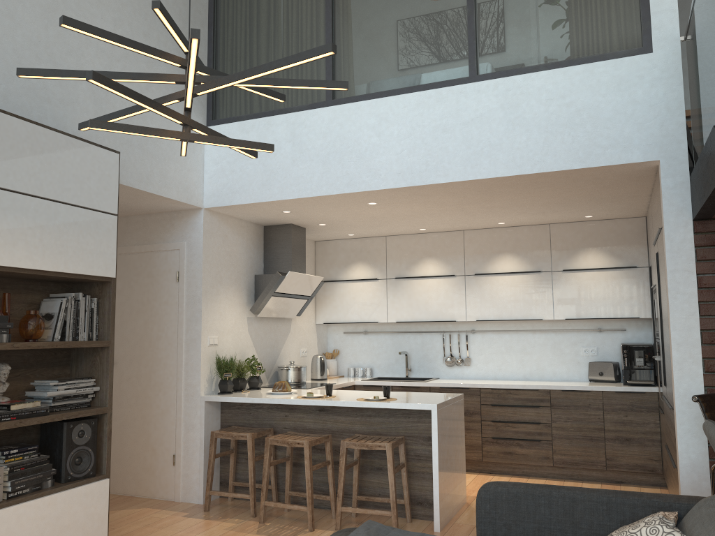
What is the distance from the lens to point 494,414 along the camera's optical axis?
5.88 m

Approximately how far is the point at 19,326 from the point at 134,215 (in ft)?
7.40

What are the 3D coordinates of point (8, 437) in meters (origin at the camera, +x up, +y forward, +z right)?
(-0.94, 3.43, -1.93)

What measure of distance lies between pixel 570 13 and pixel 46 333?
390 cm

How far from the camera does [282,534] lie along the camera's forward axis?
4161 millimetres

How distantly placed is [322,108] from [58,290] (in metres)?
2.34

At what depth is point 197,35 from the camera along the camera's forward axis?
157 centimetres

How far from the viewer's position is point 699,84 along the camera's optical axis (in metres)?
3.49

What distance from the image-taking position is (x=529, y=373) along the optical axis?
636cm

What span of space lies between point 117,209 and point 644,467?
186 inches

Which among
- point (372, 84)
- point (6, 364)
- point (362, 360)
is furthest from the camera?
point (362, 360)

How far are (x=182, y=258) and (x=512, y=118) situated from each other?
288cm

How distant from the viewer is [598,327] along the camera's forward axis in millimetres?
6143

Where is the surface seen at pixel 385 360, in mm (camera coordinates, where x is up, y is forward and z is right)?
(-1043, 6978, 311)

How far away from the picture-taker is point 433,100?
4.49 metres

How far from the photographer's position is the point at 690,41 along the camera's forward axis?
3.79 m

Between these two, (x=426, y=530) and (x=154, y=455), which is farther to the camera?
(x=154, y=455)

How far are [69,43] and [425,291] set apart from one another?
13.1ft

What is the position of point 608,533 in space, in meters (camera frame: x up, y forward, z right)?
(-1.12, 2.61, 1.06)

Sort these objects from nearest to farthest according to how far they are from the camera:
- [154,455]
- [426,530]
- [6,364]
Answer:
[6,364], [426,530], [154,455]

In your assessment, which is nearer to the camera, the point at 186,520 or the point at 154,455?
the point at 186,520

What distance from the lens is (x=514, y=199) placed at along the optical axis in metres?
4.97

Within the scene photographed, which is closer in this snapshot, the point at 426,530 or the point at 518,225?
the point at 426,530
